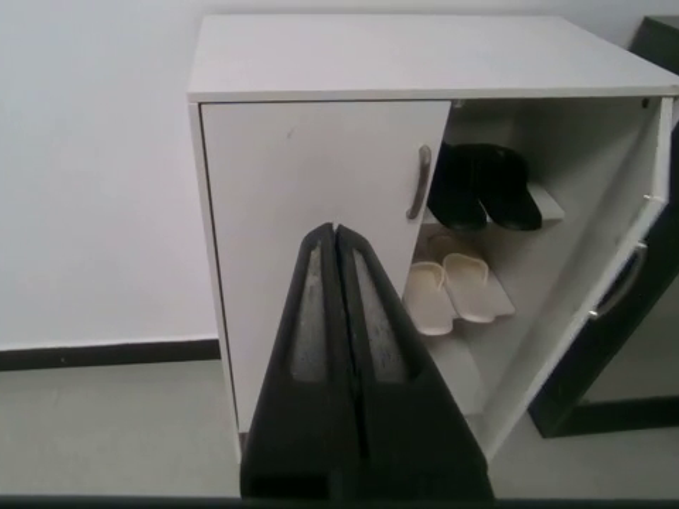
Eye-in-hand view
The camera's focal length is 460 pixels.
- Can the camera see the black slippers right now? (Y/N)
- Y
